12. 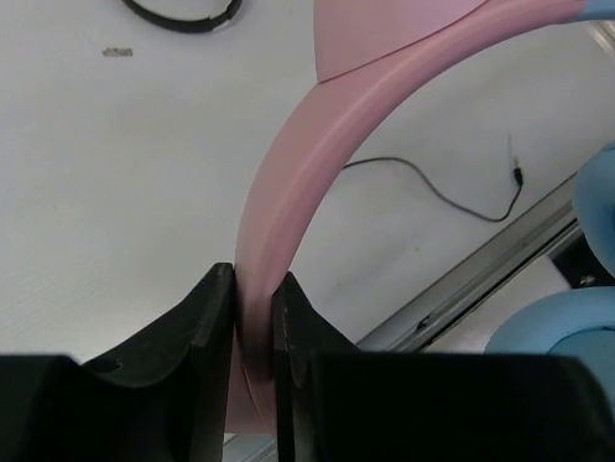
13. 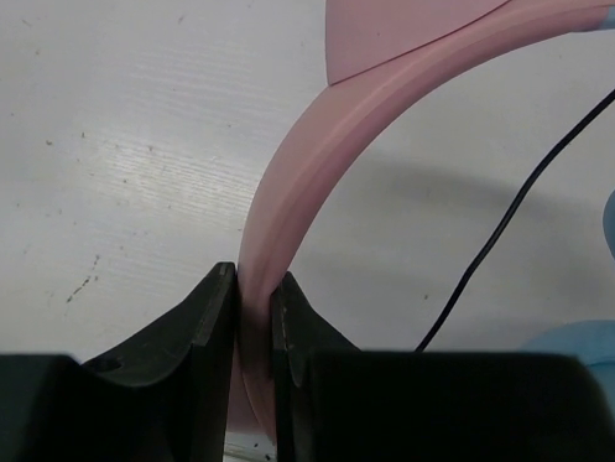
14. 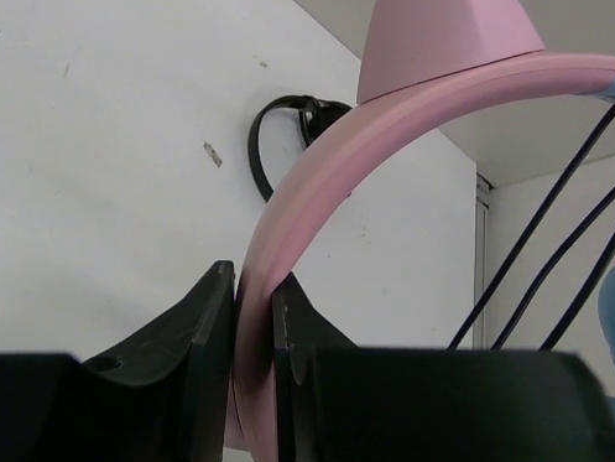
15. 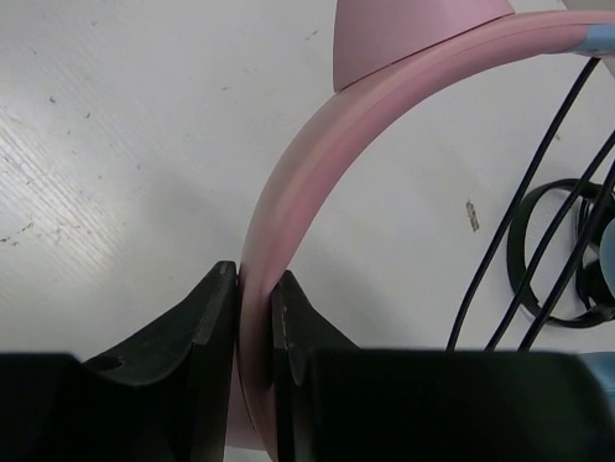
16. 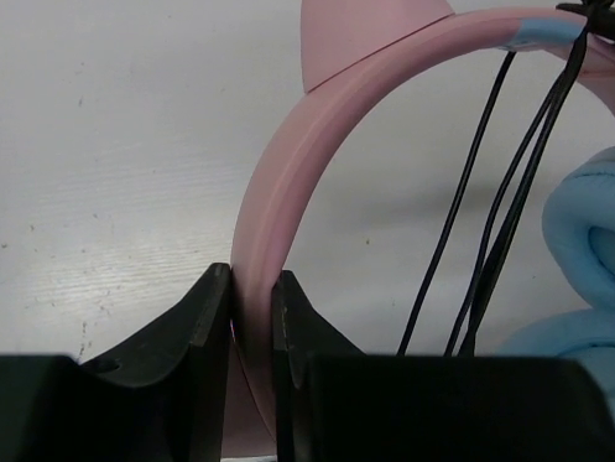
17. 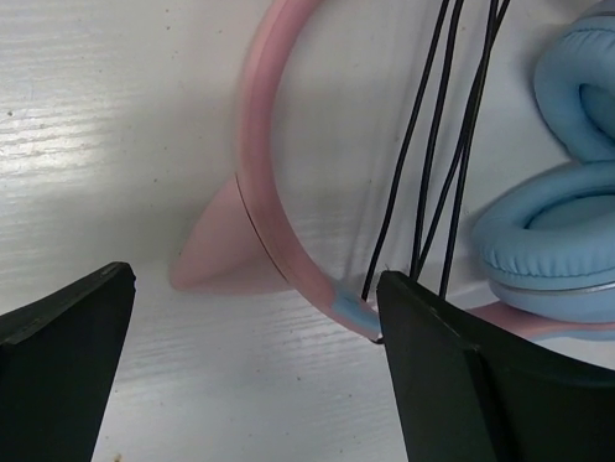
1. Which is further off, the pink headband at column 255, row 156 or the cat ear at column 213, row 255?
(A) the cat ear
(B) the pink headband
A
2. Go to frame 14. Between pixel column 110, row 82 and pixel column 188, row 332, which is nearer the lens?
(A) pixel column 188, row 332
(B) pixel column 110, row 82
A
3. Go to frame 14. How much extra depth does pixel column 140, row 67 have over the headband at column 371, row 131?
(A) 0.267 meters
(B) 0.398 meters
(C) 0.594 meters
B
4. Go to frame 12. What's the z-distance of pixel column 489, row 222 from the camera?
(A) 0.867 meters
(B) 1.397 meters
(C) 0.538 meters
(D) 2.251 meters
C
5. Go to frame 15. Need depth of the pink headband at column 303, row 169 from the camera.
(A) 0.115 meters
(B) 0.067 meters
A
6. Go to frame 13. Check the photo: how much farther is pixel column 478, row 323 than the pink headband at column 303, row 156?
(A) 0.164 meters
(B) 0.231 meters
B
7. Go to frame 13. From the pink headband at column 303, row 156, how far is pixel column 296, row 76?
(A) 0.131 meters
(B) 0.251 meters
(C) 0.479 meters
B
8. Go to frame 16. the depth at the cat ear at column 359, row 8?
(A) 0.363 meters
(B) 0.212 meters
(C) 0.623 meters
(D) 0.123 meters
D
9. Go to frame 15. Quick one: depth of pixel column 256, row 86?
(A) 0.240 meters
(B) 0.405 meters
B
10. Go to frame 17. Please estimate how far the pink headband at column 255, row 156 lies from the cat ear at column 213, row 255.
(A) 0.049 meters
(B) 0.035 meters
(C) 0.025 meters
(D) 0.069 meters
A
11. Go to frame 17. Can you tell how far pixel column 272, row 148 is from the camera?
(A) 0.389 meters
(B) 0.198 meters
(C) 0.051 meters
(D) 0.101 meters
B
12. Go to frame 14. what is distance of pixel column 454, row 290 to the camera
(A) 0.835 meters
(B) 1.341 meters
A
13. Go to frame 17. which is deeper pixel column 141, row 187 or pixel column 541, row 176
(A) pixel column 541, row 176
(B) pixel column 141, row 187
A
